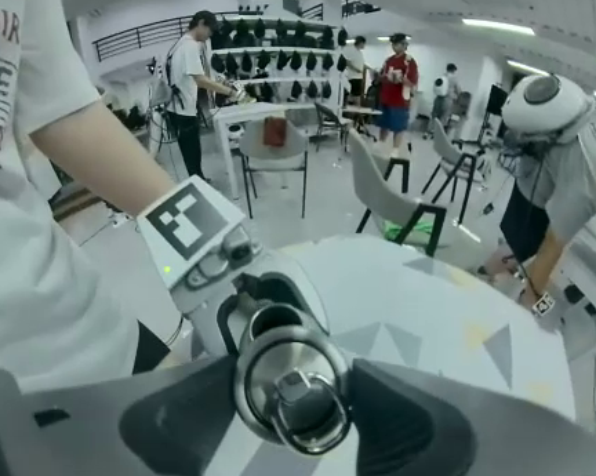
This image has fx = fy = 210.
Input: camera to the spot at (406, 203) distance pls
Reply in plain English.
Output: 71 centimetres or so.
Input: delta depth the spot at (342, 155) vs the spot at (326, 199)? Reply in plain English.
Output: My estimate is 93 centimetres.
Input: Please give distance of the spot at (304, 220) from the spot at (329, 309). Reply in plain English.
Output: My estimate is 148 centimetres.
